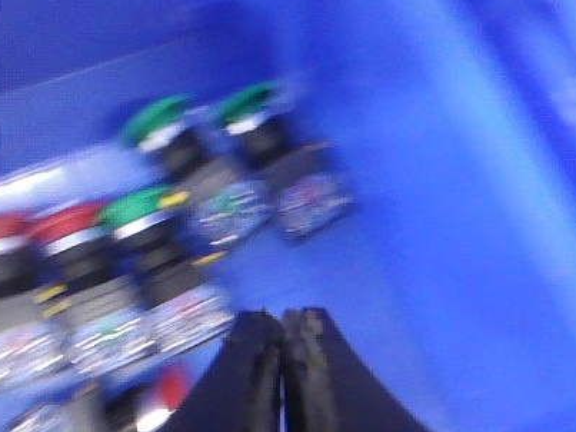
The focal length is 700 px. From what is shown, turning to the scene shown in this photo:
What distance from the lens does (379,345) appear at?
33.8cm

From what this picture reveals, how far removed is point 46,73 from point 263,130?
0.110m

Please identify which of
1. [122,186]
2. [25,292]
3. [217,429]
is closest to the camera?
[217,429]

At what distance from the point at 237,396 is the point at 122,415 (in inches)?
8.83

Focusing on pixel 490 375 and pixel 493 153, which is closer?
pixel 493 153

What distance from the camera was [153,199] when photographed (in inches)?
12.05

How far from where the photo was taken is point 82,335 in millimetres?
295

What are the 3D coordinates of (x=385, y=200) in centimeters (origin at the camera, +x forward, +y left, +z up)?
(31.0, -4.3, 0.7)

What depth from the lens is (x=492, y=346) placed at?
10.77 inches

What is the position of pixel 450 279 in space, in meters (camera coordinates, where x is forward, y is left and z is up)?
(0.284, -0.065, -0.025)

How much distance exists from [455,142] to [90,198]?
0.560 feet

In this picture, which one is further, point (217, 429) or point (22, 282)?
point (22, 282)

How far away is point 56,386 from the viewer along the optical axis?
11.78 inches

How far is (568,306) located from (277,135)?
15.6 cm

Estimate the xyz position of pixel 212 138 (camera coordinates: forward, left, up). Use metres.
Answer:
(0.329, 0.036, 0.037)

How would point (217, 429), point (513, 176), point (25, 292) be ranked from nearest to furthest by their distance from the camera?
point (217, 429) < point (513, 176) < point (25, 292)

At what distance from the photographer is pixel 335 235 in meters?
0.342

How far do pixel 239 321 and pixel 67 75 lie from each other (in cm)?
26.8

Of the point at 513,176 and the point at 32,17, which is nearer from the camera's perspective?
the point at 513,176

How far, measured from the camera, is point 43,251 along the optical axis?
0.301m

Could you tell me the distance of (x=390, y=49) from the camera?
248 millimetres

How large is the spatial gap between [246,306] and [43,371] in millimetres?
92

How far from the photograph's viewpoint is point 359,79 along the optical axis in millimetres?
281
